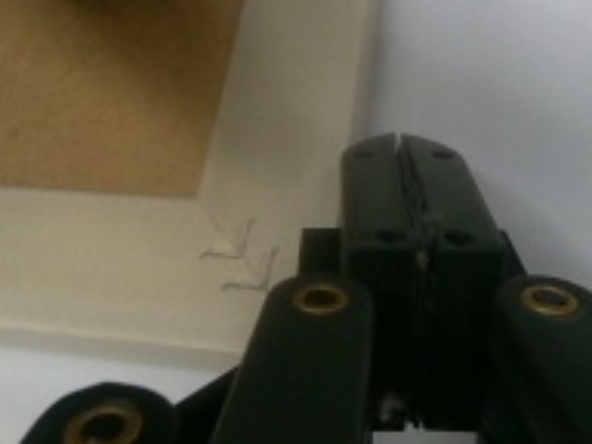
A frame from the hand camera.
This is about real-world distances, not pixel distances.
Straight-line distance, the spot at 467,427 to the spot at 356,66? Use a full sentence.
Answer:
The straight-line distance between the spot at 467,427 and the spot at 356,66 is 0.065 m.
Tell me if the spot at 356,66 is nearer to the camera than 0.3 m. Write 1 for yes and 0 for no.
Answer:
1
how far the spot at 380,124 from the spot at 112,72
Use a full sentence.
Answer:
The spot at 380,124 and the spot at 112,72 are 0.055 m apart.
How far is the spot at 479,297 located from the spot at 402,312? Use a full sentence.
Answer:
The distance of the spot at 479,297 from the spot at 402,312 is about 0.009 m.
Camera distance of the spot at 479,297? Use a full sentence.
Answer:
The distance from the camera to the spot at 479,297 comes out to 0.075 m.
